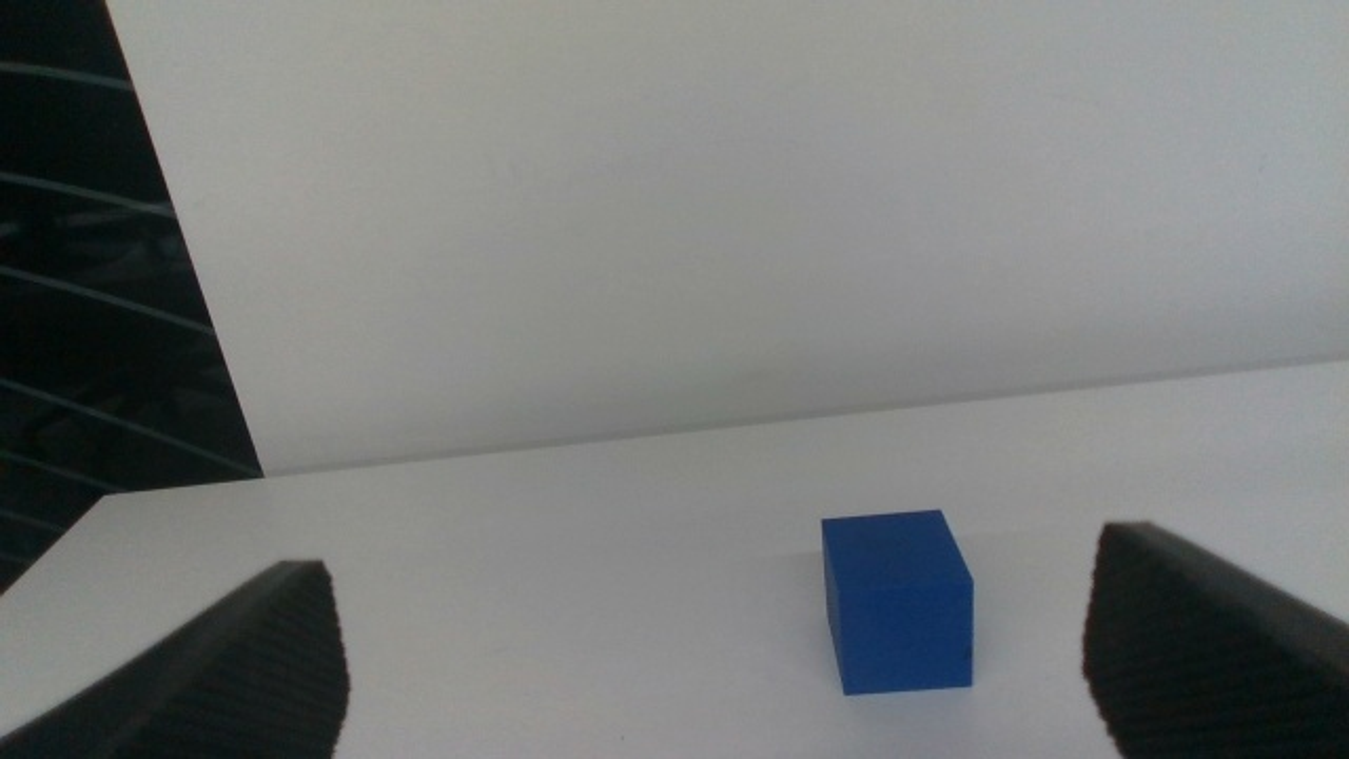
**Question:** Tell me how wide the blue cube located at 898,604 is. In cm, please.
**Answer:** 5.3 centimetres

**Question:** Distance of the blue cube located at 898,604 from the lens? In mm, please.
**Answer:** 353 millimetres

